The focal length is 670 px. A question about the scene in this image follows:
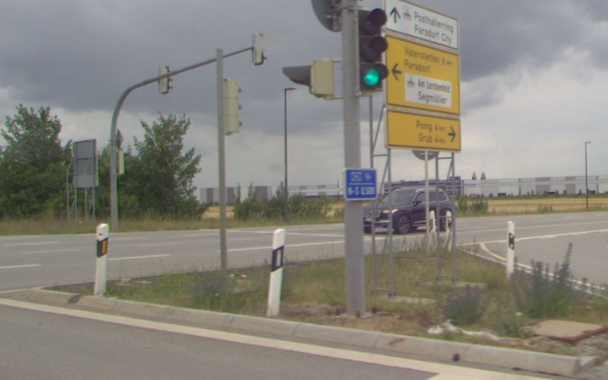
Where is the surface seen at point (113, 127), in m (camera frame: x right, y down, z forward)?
(-7.68, -2.52, 29.90)

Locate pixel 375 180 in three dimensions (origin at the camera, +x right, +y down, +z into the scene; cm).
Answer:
(85, -11, 792)

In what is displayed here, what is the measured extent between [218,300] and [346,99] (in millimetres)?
2813

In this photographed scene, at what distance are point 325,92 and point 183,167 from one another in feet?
113

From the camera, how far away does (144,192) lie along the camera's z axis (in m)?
40.3

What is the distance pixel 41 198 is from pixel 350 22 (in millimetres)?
36010

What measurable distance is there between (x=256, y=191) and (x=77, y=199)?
1167cm

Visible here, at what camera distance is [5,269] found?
14.6 meters

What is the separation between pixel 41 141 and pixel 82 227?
1552 cm

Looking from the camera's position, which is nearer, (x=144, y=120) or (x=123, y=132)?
(x=123, y=132)

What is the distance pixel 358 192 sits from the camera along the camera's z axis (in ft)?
25.5

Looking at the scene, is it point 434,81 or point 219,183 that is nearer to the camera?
point 434,81

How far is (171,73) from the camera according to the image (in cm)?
2710

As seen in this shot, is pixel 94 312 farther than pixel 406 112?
No

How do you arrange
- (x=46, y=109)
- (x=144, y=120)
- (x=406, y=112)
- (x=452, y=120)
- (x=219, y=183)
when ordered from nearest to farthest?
(x=406, y=112), (x=452, y=120), (x=219, y=183), (x=144, y=120), (x=46, y=109)

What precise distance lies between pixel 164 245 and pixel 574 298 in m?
14.5

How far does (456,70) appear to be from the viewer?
37.5 feet

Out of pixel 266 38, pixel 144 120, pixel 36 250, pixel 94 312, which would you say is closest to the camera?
pixel 94 312

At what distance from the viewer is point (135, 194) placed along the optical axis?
1517 inches

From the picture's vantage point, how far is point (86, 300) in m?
9.75

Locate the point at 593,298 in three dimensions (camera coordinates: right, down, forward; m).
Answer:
(3.79, 1.39, 8.39)

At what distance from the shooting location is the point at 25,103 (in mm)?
42353

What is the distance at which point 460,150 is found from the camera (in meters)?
11.6
